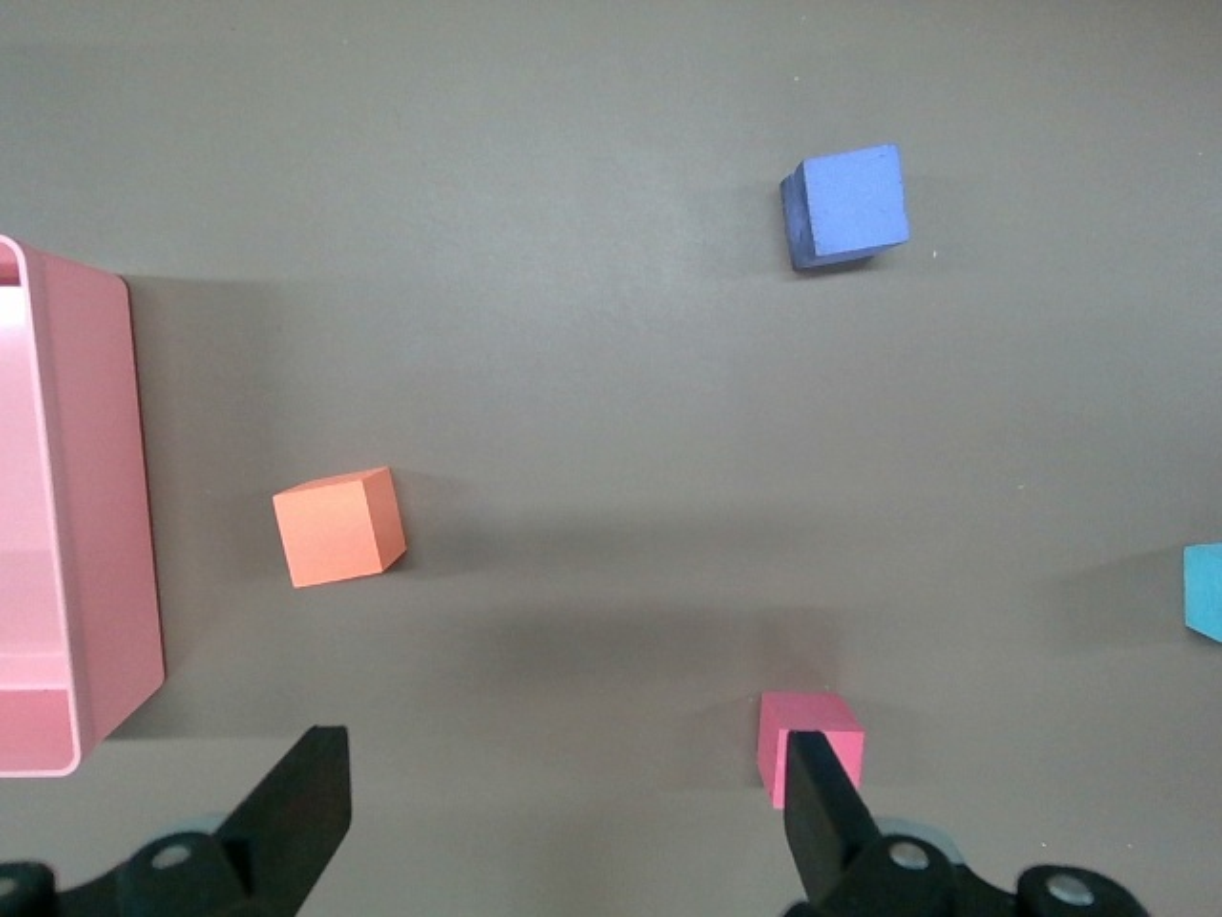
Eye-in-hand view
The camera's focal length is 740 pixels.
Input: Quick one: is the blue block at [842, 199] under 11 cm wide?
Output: yes
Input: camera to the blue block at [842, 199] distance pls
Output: 44.8 cm
